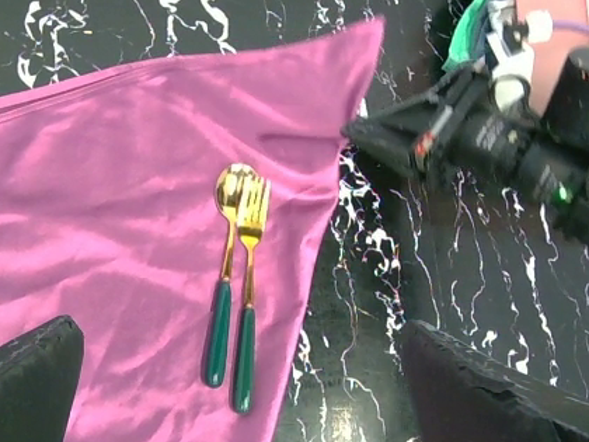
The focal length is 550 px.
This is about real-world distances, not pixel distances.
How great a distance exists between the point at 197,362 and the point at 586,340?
0.44 metres

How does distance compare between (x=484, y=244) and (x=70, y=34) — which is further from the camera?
(x=484, y=244)

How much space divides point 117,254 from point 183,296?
60 millimetres

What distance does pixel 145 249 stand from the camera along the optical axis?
41.7 centimetres

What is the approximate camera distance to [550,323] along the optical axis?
0.59 m

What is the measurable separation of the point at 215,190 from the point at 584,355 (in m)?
0.43

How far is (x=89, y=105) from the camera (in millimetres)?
433

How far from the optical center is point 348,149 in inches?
21.22

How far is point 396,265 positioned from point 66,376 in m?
0.42

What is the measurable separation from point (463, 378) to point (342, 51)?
0.50 m

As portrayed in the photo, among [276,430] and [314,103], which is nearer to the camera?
[276,430]

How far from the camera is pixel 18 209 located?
38.5cm

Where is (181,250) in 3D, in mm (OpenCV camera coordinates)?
(-90, 24, 430)

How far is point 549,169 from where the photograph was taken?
43.7cm

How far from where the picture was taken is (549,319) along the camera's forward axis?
1.931 feet

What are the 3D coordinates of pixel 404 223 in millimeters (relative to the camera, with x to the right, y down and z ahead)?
(106, 3, 542)

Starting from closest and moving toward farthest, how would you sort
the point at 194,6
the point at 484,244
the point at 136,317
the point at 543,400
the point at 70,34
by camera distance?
1. the point at 543,400
2. the point at 136,317
3. the point at 70,34
4. the point at 194,6
5. the point at 484,244

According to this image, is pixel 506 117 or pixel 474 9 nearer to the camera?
pixel 506 117

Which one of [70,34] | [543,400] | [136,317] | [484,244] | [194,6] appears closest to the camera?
[543,400]

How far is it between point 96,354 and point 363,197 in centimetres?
28.2

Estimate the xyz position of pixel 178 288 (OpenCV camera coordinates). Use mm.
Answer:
(-91, 53, 420)

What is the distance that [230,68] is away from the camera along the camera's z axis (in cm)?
50.5

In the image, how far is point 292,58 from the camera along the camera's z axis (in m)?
0.54
